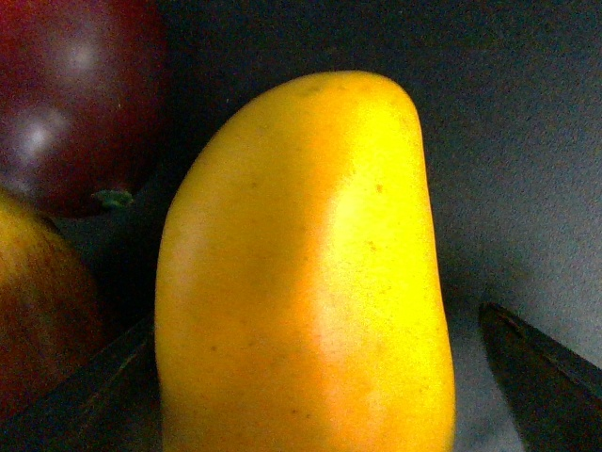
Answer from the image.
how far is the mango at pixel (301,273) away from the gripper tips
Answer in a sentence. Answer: The gap between the jaw tips and the mango at pixel (301,273) is about 4.3 cm.
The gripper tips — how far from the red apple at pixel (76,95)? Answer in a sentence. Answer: From the fingertips, the distance to the red apple at pixel (76,95) comes to 7.6 cm.
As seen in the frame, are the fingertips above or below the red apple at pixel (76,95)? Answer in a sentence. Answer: The fingertips appear below the red apple at pixel (76,95) in the frame.
